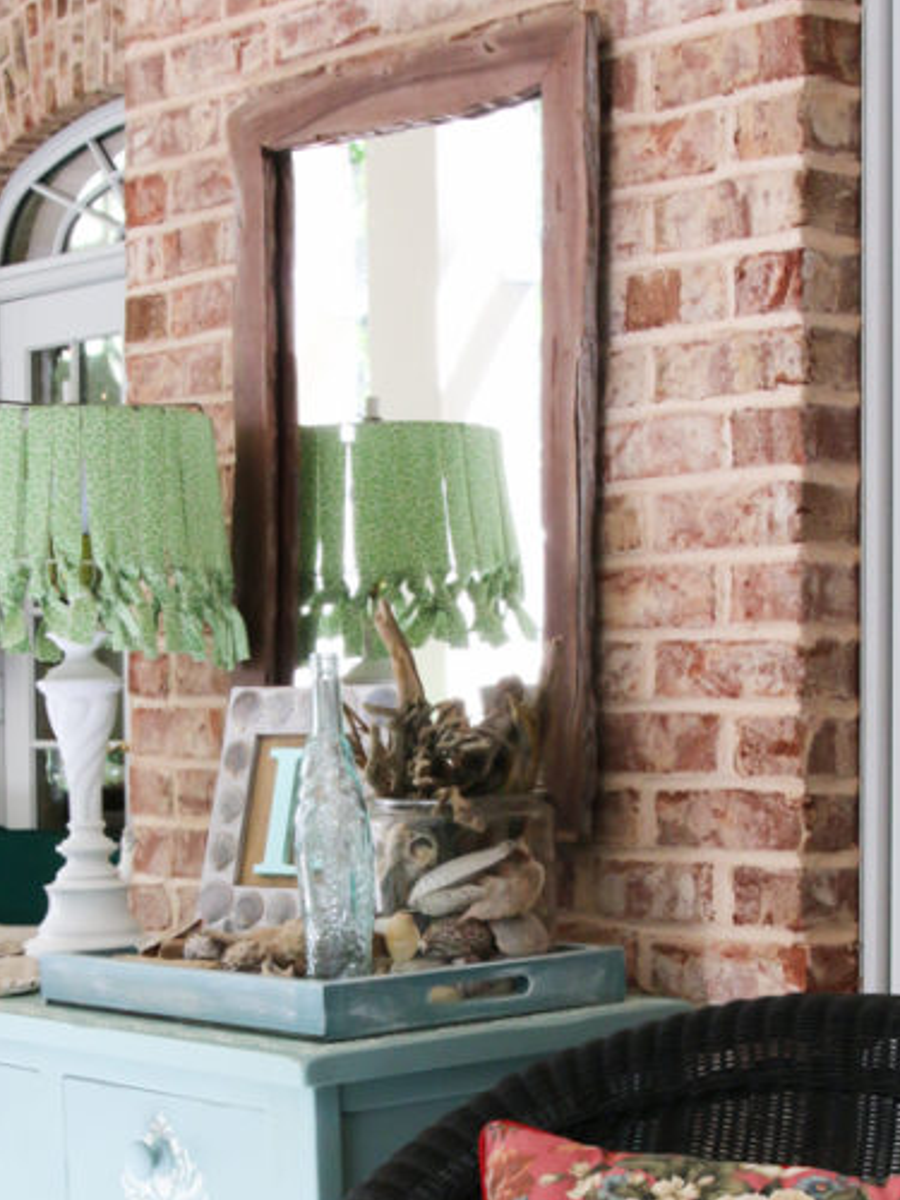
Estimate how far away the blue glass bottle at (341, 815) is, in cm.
248.2
